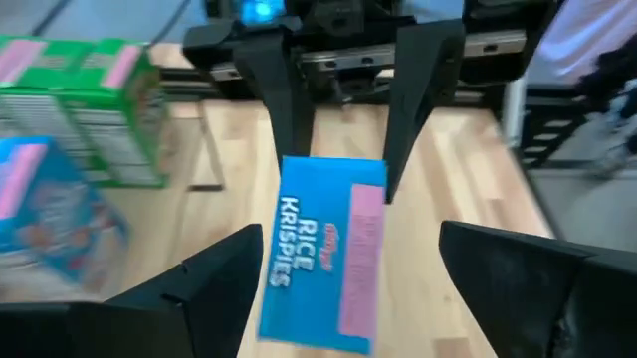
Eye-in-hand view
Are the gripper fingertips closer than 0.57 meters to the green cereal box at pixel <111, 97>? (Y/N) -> Y
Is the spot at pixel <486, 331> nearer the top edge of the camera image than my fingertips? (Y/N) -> N
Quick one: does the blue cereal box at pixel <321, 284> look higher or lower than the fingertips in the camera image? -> lower
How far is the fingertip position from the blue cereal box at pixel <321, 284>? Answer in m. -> 0.018 meters
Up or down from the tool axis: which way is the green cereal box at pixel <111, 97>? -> up
